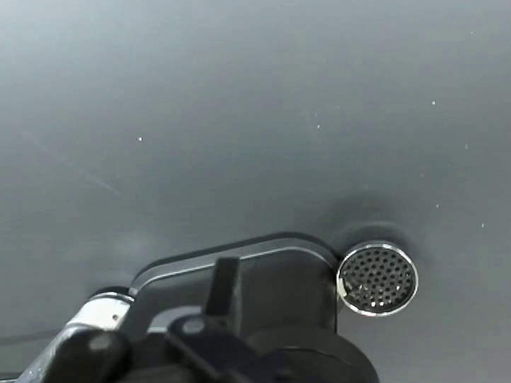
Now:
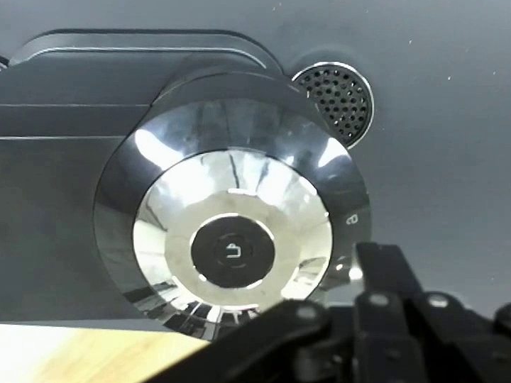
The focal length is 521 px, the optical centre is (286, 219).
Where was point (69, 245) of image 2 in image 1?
out of view
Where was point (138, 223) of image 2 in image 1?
out of view
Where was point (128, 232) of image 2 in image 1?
out of view
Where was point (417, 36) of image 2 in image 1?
[444, 199]
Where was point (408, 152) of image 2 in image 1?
[465, 289]
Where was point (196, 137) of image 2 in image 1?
out of view
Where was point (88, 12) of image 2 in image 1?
[176, 243]
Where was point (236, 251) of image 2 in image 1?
out of view
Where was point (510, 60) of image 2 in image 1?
out of view
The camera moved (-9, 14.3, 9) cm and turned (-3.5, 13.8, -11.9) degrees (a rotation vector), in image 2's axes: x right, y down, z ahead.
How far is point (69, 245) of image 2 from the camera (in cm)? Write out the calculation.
Match in image 1: out of view, so can't triangulate
Estimated depth ≈ 26.1 cm
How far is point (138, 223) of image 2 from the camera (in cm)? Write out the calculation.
Match in image 1: out of view, so can't triangulate
Estimated depth ≈ 24.7 cm
